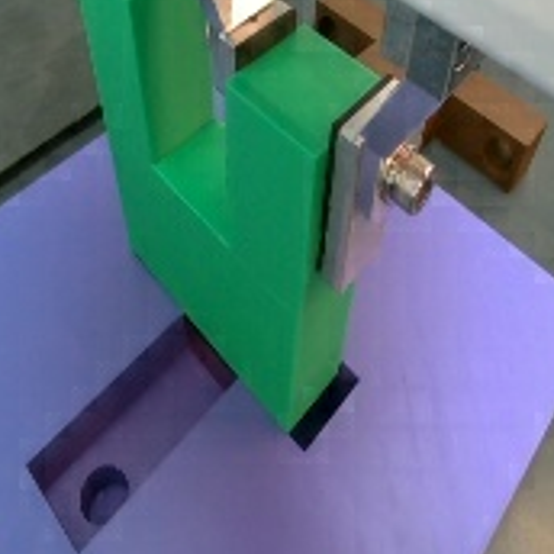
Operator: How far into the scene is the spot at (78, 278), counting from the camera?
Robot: 8.6 in.
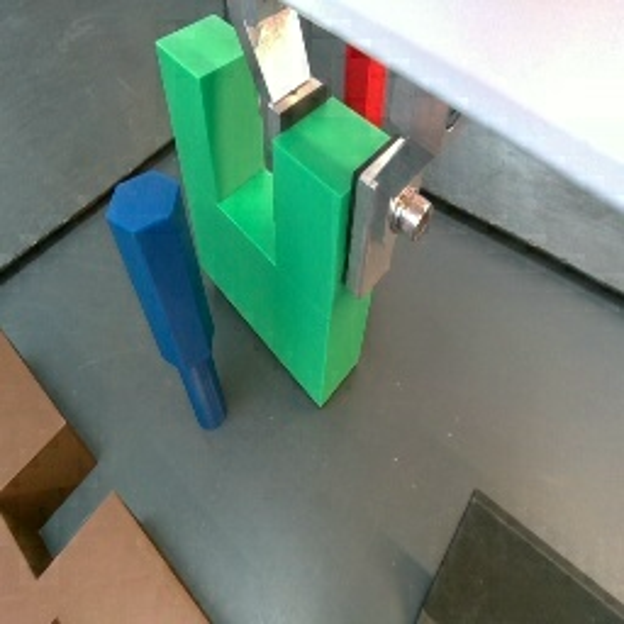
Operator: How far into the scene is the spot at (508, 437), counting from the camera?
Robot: 7.2 in.
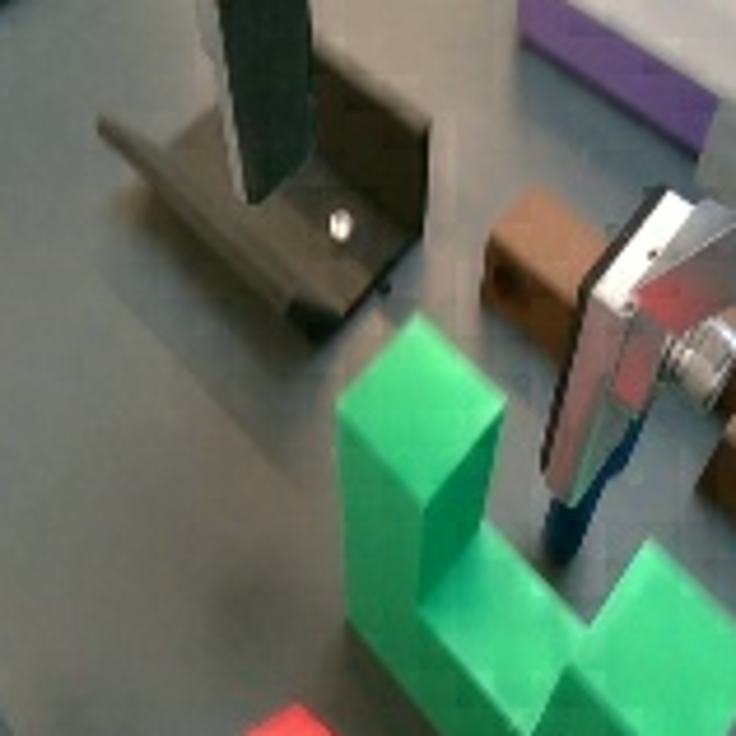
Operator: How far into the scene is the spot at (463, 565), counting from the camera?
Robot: 8.1 in.
